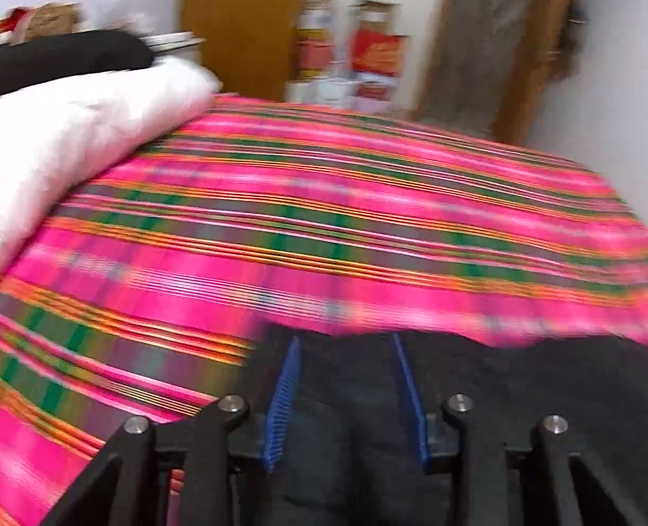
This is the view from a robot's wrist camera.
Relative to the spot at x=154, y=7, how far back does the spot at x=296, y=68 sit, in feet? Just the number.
2.2
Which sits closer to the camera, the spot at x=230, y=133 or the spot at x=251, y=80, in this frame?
spot at x=230, y=133
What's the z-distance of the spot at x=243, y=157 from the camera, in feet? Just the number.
2.0
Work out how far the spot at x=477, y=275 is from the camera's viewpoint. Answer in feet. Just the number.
1.4
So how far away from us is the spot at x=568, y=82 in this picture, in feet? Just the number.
5.2
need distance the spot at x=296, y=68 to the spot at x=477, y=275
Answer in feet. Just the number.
6.7
